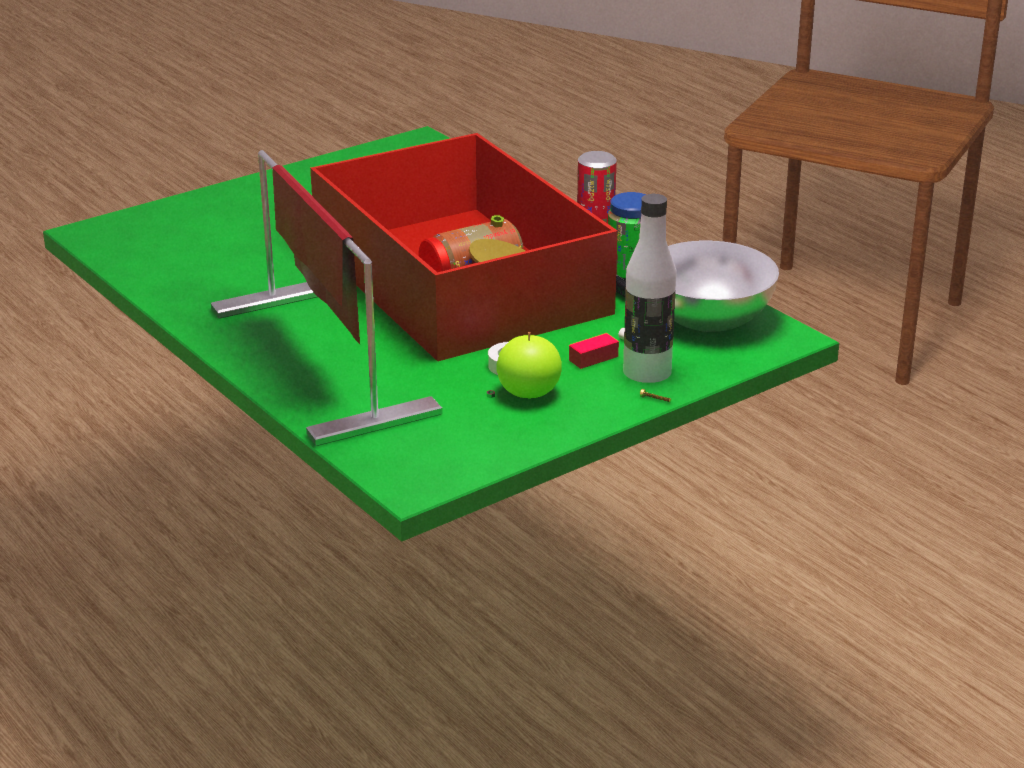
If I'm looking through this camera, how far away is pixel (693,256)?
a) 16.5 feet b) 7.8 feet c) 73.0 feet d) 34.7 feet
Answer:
b) 7.8 feet
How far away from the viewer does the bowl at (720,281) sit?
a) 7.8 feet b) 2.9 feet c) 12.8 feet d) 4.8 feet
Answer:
a) 7.8 feet
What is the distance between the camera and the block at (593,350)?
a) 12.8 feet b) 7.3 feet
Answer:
b) 7.3 feet
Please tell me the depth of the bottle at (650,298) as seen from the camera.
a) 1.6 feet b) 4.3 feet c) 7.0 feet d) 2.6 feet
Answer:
c) 7.0 feet
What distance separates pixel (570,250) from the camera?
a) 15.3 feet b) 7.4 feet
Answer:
b) 7.4 feet
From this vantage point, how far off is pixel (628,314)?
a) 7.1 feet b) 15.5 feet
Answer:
a) 7.1 feet
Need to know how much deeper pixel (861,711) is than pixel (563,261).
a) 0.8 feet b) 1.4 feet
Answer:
b) 1.4 feet
